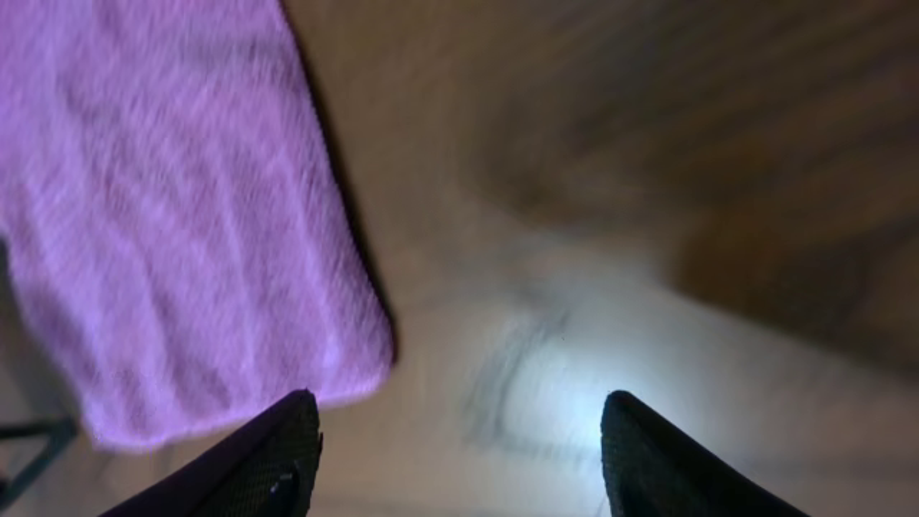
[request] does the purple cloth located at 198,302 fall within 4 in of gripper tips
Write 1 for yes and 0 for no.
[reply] 0
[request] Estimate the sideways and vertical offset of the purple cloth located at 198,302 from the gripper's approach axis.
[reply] left by 4.6 in; down by 1.4 in
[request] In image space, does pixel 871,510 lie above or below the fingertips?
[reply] below
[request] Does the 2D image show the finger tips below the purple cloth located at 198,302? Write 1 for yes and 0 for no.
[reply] 1
